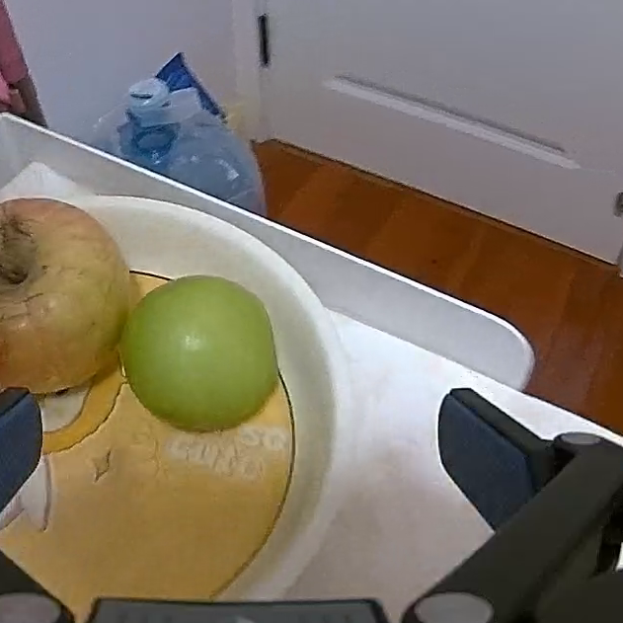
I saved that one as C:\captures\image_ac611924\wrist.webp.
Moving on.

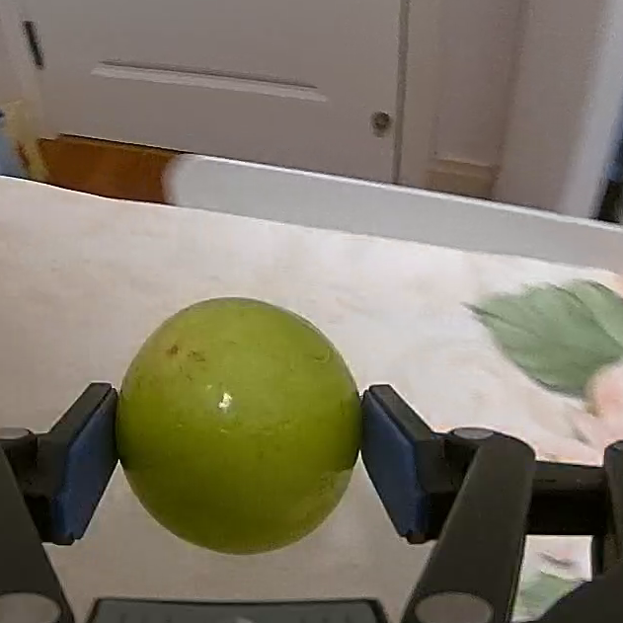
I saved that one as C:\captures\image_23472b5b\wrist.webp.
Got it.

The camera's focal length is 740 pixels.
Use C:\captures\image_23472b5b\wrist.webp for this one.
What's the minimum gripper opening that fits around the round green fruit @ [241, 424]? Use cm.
About 4.3 cm
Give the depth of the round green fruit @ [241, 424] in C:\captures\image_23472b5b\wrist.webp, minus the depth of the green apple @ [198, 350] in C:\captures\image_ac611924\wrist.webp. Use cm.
-11.8 cm
